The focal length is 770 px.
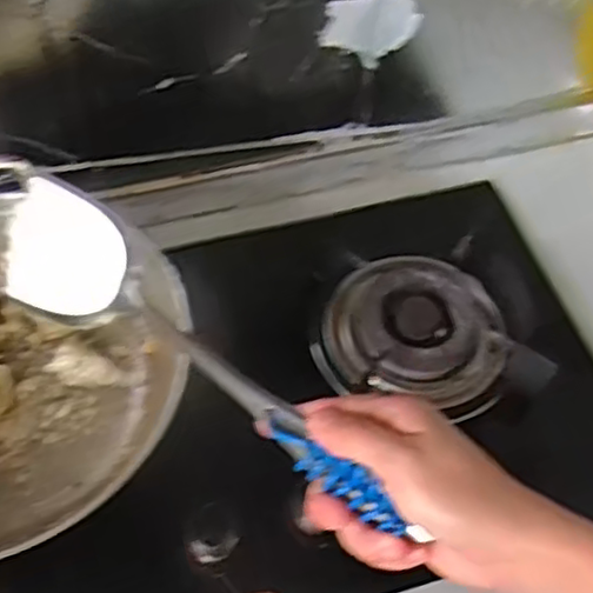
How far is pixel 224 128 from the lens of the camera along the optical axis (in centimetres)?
82.1

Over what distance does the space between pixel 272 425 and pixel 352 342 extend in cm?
34.4

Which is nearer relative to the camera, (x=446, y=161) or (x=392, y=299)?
(x=392, y=299)

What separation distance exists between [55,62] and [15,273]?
242 millimetres

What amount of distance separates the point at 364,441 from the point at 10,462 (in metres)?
0.362

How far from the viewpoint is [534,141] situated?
38.20 inches

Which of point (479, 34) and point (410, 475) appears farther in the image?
point (479, 34)

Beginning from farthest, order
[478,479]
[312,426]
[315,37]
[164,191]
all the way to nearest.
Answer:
1. [164,191]
2. [315,37]
3. [312,426]
4. [478,479]

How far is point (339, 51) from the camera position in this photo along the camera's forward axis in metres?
0.755

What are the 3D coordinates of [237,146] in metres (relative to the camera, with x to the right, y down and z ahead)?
(-0.064, -0.162, 0.831)

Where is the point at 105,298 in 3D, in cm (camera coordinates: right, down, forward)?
(-12.6, 0.1, 50.3)

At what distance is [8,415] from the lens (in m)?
0.636

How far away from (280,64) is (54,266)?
0.352m

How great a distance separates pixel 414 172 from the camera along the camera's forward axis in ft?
3.047

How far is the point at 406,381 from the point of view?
718 mm

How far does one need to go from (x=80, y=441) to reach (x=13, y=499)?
0.219ft

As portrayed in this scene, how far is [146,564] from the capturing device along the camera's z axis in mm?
747

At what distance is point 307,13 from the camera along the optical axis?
715mm

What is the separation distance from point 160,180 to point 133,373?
0.251 metres

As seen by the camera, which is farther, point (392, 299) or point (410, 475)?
point (392, 299)

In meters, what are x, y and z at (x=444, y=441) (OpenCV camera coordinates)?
(0.070, 0.069, 0.364)

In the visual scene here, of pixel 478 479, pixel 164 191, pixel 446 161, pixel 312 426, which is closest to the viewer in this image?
pixel 478 479

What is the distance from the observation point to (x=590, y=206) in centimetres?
89.0
